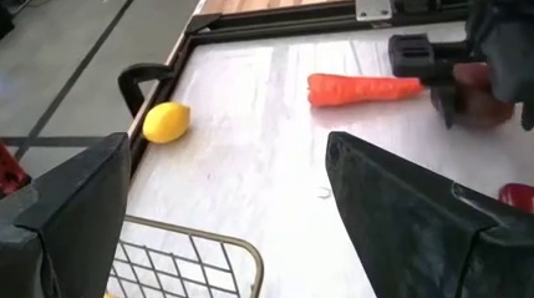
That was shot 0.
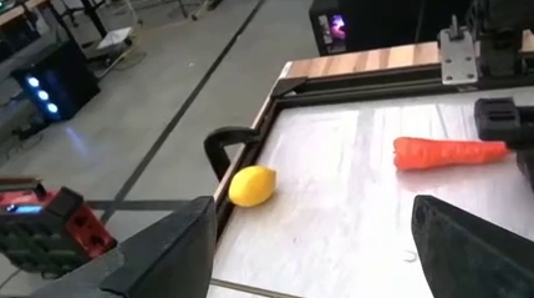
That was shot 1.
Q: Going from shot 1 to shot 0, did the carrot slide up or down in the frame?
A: Up.
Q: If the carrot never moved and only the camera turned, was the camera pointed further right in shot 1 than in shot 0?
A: No.
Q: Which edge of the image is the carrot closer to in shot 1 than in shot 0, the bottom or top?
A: Bottom.
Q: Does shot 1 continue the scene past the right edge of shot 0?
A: No.
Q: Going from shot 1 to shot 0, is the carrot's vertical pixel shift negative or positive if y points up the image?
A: Positive.
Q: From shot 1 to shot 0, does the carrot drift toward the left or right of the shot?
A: Left.
